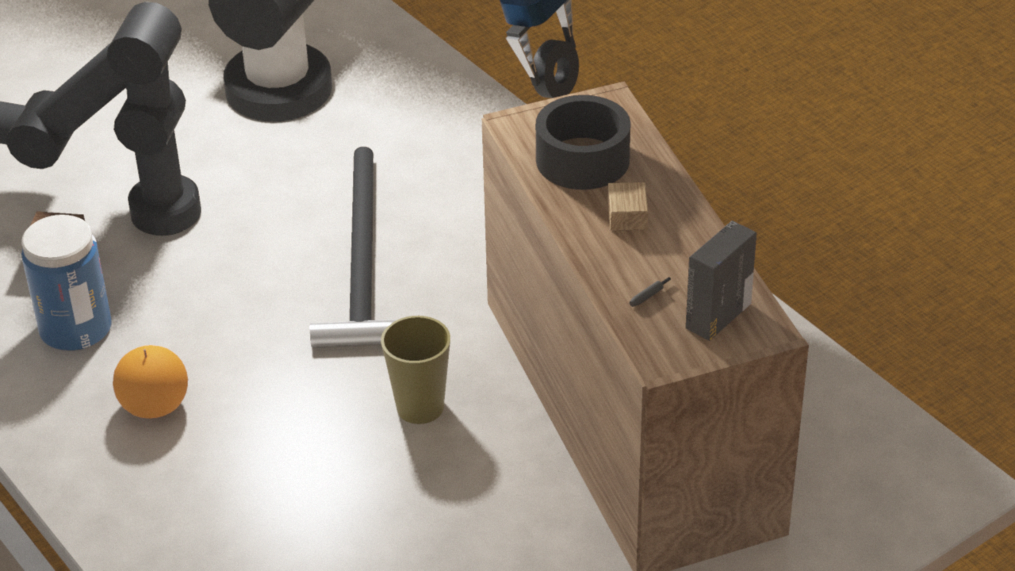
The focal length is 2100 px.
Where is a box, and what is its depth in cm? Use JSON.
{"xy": [720, 280], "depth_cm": 191.8}
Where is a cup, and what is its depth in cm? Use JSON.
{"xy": [417, 366], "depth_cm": 218.3}
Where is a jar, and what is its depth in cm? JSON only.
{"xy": [66, 282], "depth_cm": 227.8}
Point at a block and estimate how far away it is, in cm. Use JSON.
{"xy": [627, 206], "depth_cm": 206.9}
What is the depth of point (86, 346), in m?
2.344
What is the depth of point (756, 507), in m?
2.079
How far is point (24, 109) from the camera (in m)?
2.461
